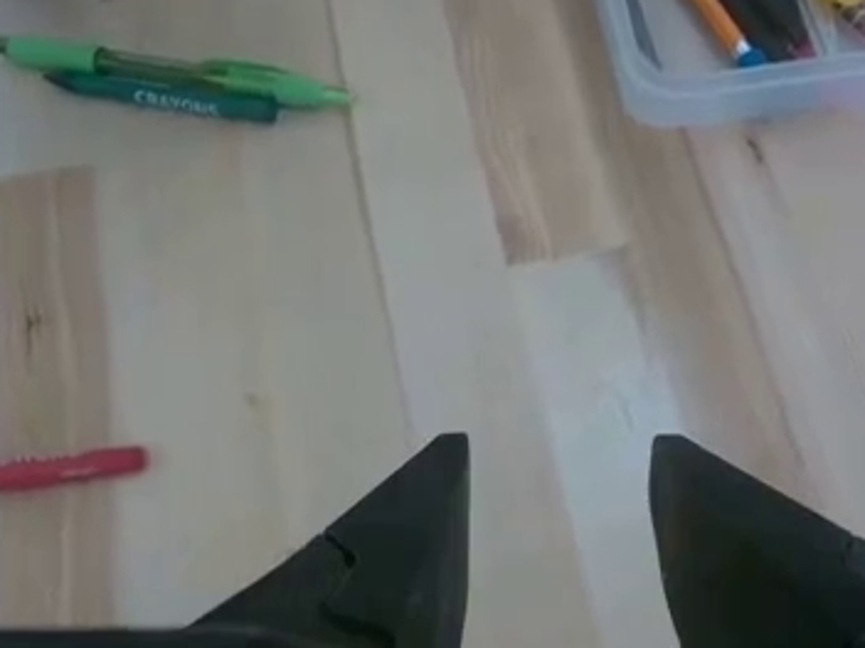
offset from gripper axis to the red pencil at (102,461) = Left by 5.2 inches / down by 2.8 inches.
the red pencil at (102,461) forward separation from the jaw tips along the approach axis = 5.0 inches.
